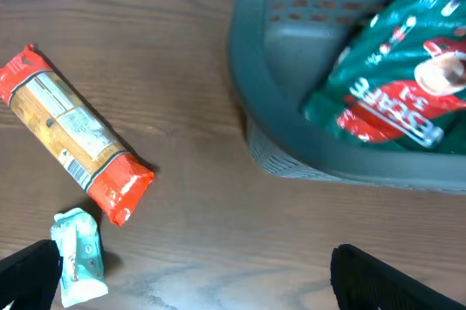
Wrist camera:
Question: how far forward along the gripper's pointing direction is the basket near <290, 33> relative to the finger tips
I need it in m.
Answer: around 0.392 meters

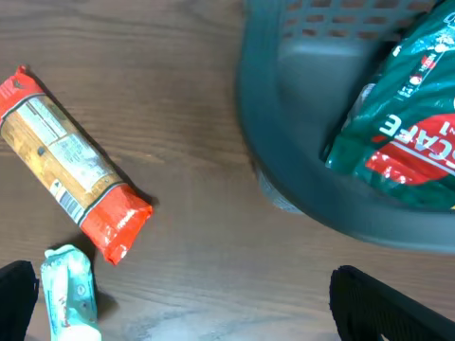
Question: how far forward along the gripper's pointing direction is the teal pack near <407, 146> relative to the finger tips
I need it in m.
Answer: around 0.227 meters

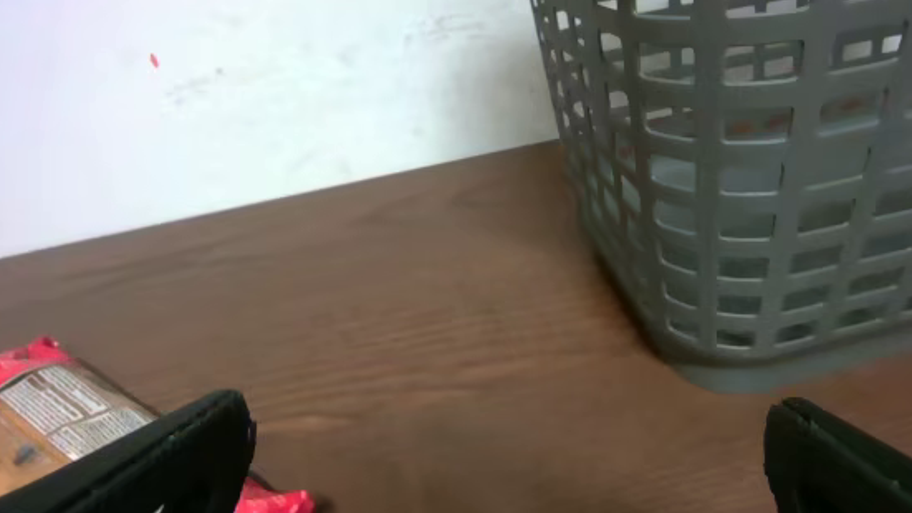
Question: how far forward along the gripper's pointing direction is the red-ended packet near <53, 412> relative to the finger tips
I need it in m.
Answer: around 0.154 meters

